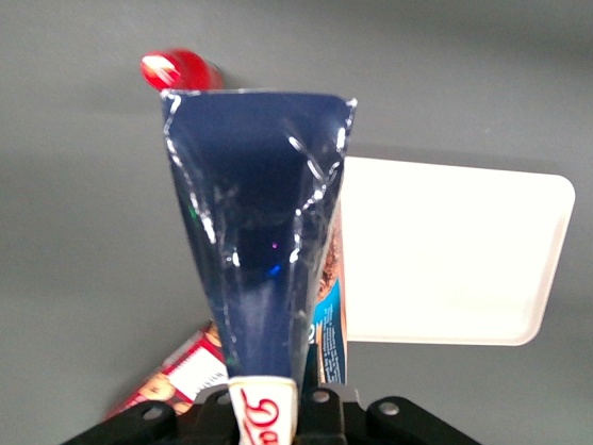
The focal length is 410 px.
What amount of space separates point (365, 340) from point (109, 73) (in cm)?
42.5

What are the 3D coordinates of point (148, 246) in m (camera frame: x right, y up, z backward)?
(-0.166, -0.027, -0.469)

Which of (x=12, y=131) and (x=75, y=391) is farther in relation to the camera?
(x=75, y=391)

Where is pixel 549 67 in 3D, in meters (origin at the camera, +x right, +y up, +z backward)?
(0.275, 0.168, -0.437)

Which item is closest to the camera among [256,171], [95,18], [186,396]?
[256,171]

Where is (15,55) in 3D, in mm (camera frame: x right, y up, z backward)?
(-272, 161, -409)

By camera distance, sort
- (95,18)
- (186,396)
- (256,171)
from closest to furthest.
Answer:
(256,171) < (95,18) < (186,396)

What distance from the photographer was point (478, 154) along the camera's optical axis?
463mm

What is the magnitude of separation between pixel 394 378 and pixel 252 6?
0.47 metres

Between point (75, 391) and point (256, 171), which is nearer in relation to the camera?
point (256, 171)

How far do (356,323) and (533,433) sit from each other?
0.33 meters

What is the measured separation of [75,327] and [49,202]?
15.3 centimetres

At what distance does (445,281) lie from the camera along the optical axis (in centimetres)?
51.6

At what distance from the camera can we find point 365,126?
17.31 inches

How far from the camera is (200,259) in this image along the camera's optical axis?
0.09 meters

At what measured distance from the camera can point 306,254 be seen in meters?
0.09

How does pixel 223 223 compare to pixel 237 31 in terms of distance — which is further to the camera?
pixel 237 31

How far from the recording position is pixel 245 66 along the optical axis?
16.42 inches

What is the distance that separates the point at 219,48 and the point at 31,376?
453 millimetres

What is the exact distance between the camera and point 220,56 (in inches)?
16.33

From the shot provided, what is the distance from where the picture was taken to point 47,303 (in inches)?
19.06

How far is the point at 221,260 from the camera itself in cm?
8.7

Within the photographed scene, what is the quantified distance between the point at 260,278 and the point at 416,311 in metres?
0.48
